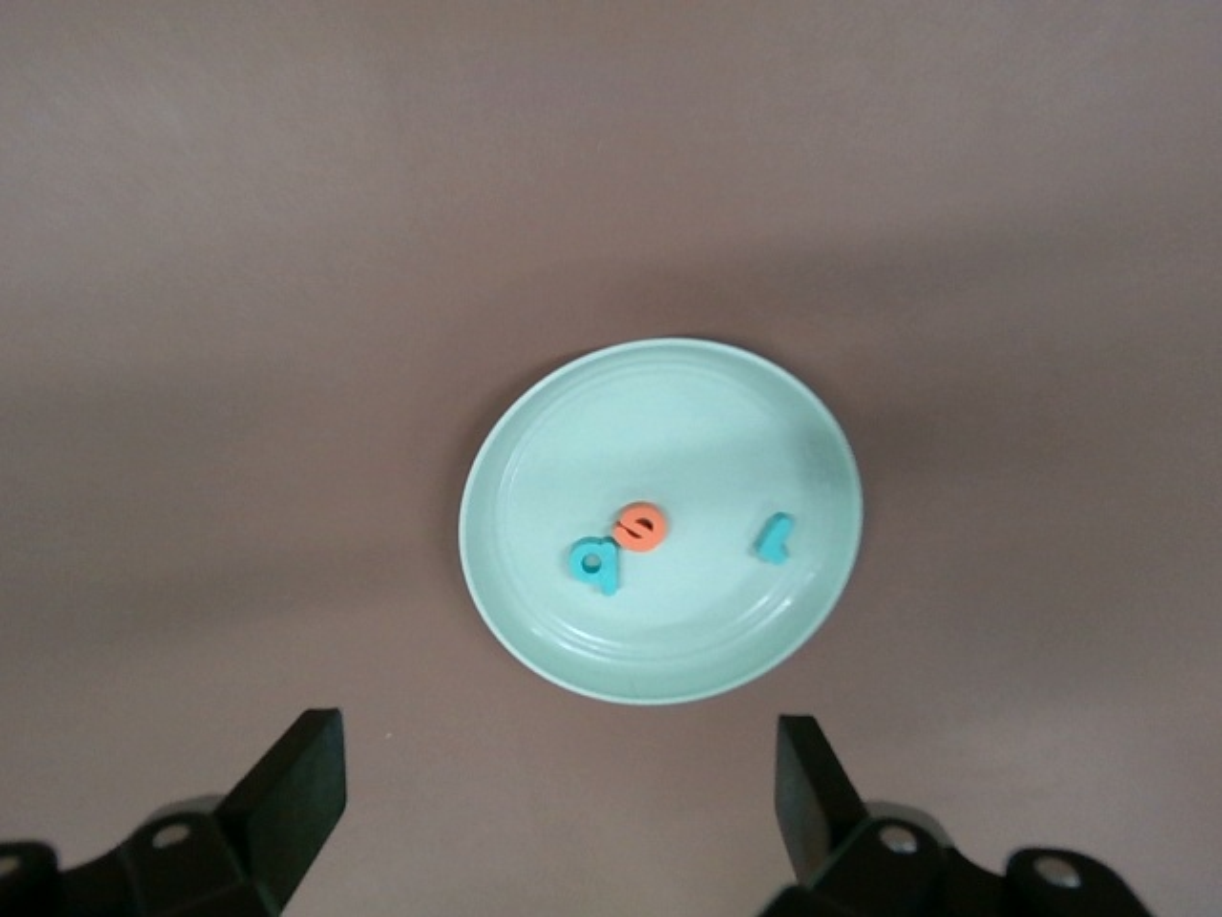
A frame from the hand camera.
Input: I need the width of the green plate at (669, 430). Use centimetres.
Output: I'd say 20 centimetres.
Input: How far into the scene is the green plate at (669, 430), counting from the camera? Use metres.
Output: It's 0.37 metres away.
